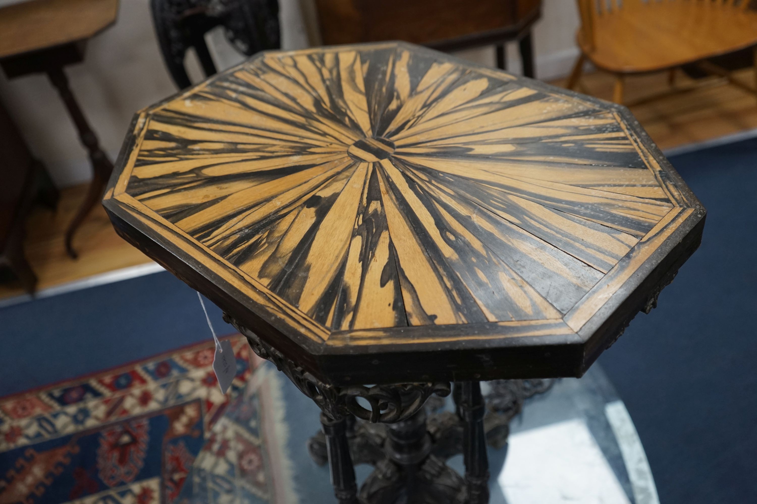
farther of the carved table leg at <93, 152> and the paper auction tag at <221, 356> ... the carved table leg
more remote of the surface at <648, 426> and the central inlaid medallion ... the surface at <648, 426>
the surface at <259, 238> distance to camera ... 0.92 m
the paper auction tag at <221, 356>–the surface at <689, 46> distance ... 1.04 m
